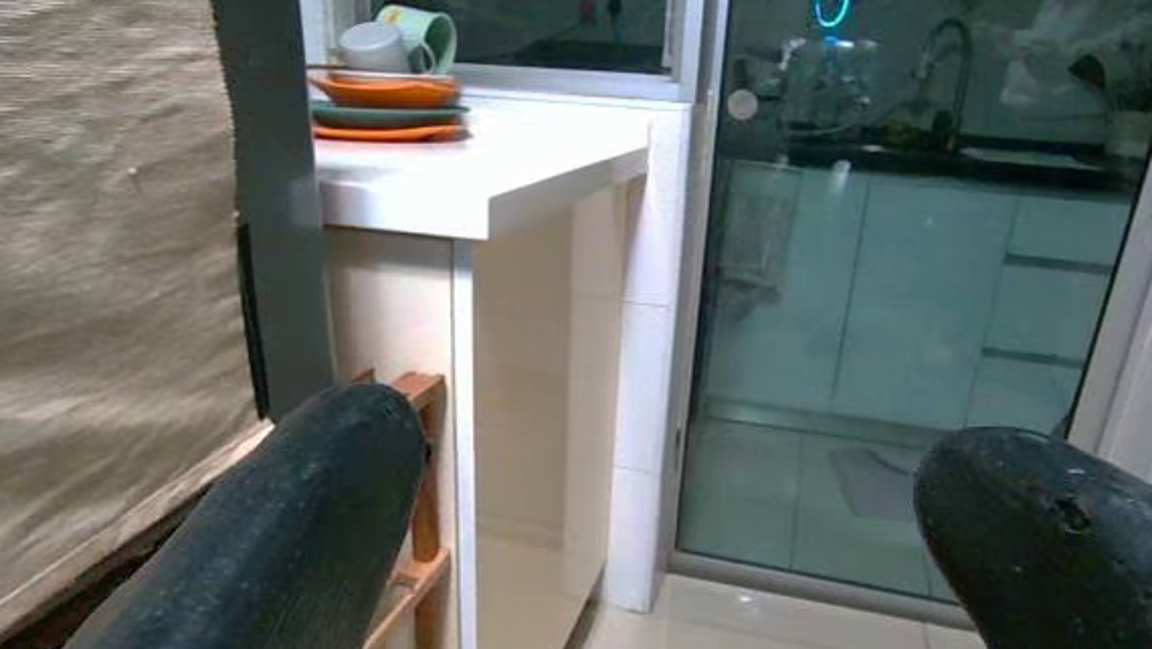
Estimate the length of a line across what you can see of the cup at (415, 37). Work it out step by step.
Real size ≈ 7.1 cm
Edges: (410, 62), (421, 10)
Apparent size = √((421 - 410)² + (62 - 10)²) = 53 px
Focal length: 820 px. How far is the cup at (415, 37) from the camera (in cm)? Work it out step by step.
Depth = focal length · real size / apparent size = 820 · 7.1 / 53 = 109.8 cm
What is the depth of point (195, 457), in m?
0.436
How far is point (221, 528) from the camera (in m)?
0.066
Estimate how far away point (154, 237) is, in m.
0.392
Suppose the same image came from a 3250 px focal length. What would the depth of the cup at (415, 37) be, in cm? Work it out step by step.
Depth = focal length · real size / apparent size = 3250 · 7.1 / 53 = 435.4 cm
